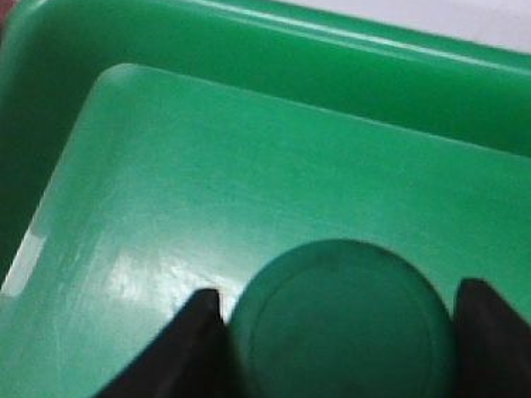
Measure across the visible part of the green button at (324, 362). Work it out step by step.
Actual span ≈ 3.5 cm
Edge pixels: (232, 362), (454, 362)
Span in the image = 454 - 232 = 222 px
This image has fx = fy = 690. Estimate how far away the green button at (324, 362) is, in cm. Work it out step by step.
Depth = focal length * actual span / span in the image = 690 * 3.5 / 222 = 10.9 cm
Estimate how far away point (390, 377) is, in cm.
10.9
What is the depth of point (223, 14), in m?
0.197
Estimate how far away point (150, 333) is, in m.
0.195
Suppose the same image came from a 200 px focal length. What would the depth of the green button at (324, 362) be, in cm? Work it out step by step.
Depth = focal length * actual span / span in the image = 200 * 3.5 / 222 = 3.2 cm
